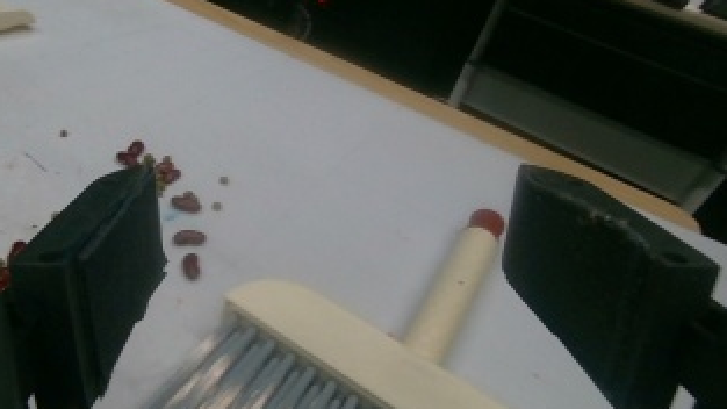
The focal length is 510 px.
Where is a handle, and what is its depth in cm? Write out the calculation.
Pixel: (437, 324)
Edge pixels: (439, 274), (474, 292)
Apparent span = sqrt((474 - 439)**2 + (292 - 274)**2) = 39 px
Actual span ~ 2.1 cm
Distance from the camera = focal length * actual span / apparent span = 510 * 2.1 / 39 = 27.5 cm
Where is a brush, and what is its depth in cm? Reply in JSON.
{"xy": [300, 384], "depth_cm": 20.6}
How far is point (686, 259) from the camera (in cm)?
6.5
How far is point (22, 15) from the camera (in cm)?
40.8
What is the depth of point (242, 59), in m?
0.48
